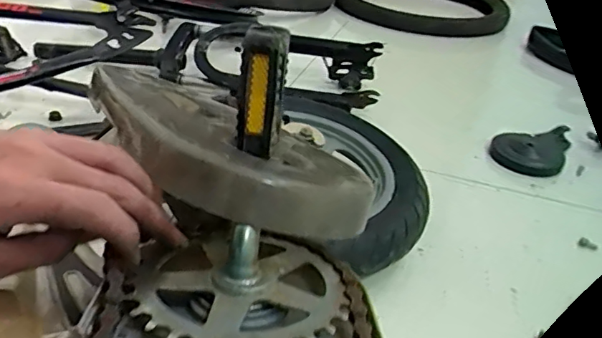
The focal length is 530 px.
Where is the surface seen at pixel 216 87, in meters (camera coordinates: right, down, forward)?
(-0.137, -0.134, 0.864)

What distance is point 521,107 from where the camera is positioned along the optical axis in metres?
1.261

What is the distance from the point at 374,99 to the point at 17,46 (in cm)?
63.2

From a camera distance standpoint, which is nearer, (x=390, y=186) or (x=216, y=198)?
(x=216, y=198)

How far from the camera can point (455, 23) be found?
1.383 m

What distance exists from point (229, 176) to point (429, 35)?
4.035 ft

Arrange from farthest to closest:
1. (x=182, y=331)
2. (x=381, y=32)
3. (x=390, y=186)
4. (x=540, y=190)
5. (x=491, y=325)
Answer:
(x=381, y=32), (x=540, y=190), (x=390, y=186), (x=491, y=325), (x=182, y=331)

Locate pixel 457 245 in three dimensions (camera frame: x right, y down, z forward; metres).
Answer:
(0.180, 0.088, 0.611)

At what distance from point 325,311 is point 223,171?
84 mm

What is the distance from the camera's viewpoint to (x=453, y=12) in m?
1.748

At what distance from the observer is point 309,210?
0.267 metres

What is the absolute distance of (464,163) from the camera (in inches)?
32.32

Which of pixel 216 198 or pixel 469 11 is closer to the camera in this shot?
pixel 216 198

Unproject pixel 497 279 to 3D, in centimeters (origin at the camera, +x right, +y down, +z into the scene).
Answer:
(21.5, 12.2, 58.3)

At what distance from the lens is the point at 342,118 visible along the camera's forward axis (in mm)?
681

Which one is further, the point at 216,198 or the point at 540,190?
the point at 540,190

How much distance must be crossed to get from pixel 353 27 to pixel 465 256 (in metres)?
0.987

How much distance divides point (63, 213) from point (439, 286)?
419 mm

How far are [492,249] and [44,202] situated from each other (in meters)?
0.514

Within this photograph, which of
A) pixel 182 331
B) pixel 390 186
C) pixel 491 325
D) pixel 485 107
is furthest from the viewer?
pixel 485 107

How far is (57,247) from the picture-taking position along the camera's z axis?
0.274m

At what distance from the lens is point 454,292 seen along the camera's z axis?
0.557 meters

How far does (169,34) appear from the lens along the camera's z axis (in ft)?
3.643
